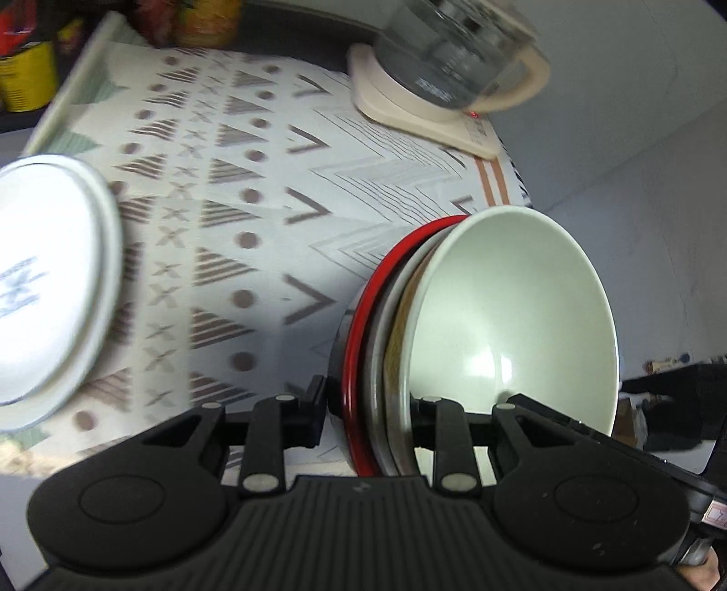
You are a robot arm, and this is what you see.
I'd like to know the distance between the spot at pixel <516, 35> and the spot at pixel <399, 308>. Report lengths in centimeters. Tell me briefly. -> Between the spot at pixel <516, 35> and the spot at pixel <399, 308>, the distance is 33.0 cm.
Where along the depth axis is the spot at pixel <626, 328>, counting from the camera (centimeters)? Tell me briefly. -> The spot at pixel <626, 328> is at a depth of 71.5 cm.
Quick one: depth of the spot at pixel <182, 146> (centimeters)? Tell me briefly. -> From where the picture was taken, the spot at pixel <182, 146> is about 24.7 cm away.
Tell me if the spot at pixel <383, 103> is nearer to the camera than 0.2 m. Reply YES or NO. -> NO
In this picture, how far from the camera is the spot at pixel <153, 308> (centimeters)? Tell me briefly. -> In this image, the depth of the spot at pixel <153, 308> is roughly 20.5 cm.
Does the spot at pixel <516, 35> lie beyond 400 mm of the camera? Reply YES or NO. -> NO
